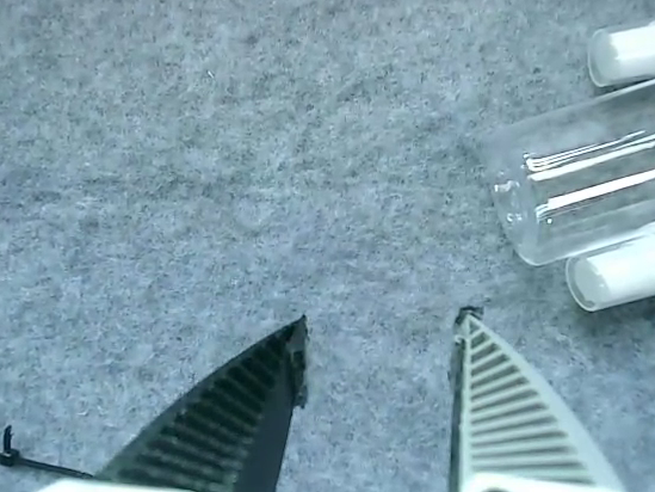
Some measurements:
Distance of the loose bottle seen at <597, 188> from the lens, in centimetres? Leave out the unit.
18.0
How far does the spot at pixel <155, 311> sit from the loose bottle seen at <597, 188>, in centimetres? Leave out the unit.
15.6
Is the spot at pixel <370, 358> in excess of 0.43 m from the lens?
nope
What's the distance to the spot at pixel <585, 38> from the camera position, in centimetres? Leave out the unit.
18.6
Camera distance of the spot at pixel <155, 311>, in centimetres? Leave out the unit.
19.0
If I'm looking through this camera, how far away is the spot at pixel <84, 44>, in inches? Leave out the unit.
8.1
